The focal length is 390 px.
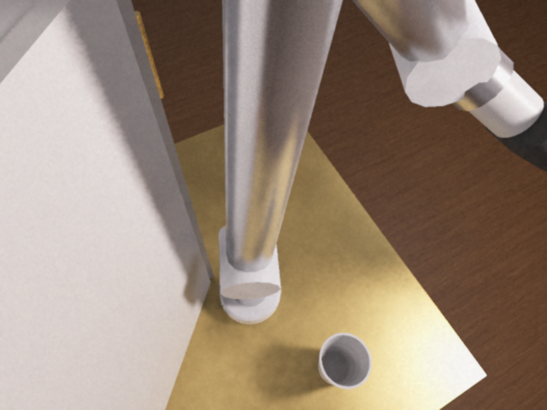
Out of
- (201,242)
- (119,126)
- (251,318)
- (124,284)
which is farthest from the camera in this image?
(251,318)

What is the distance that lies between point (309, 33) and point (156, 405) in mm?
559

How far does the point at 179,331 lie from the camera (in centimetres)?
59.2

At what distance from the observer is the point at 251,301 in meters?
0.65

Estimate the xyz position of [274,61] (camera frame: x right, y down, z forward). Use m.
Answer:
(0.001, -0.077, 0.209)

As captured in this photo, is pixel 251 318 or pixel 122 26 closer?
pixel 122 26

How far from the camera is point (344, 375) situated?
65.7cm

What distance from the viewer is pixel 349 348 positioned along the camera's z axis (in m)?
0.64

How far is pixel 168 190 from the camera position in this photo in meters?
0.40

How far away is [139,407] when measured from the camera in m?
0.49

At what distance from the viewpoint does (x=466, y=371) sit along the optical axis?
0.67m

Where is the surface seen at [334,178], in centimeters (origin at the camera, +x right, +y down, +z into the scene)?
(13.1, -5.8, 84.5)

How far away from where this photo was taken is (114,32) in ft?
0.79

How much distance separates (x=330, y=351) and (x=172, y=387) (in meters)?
0.27

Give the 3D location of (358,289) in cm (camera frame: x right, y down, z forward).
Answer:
(15.8, 15.6, 73.2)

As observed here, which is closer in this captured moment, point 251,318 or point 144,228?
point 144,228

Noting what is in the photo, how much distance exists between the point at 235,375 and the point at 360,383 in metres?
0.21

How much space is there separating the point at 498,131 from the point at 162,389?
0.56 metres

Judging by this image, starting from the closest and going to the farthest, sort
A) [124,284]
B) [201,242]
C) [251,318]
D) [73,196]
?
1. [73,196]
2. [124,284]
3. [201,242]
4. [251,318]

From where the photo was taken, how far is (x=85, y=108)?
230 millimetres

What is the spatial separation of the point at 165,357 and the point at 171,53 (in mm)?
2147

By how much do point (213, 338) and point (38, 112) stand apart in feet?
1.83

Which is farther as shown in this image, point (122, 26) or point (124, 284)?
point (124, 284)
